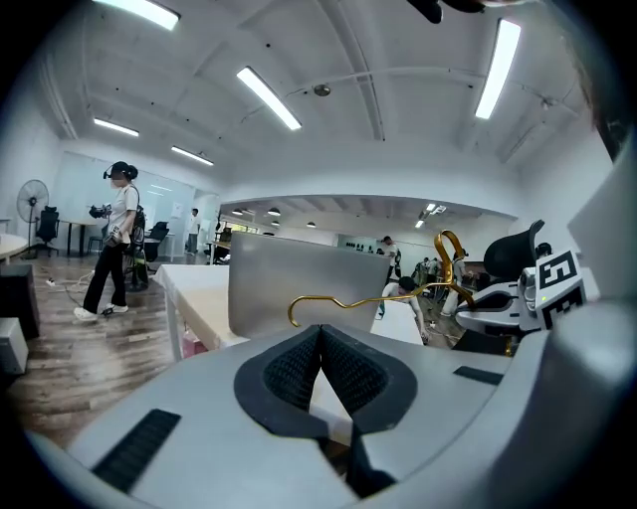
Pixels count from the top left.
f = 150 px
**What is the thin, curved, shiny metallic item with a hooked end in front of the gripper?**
It is a gold clothes hanger.

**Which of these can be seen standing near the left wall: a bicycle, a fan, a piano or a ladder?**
Fan

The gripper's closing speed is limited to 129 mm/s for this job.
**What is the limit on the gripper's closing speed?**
The gripper's closing speed is limited to 129 mm/s.

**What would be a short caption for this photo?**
Gripper facing a hanger in a busy workspace

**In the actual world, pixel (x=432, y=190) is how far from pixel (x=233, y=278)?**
3.65 meters

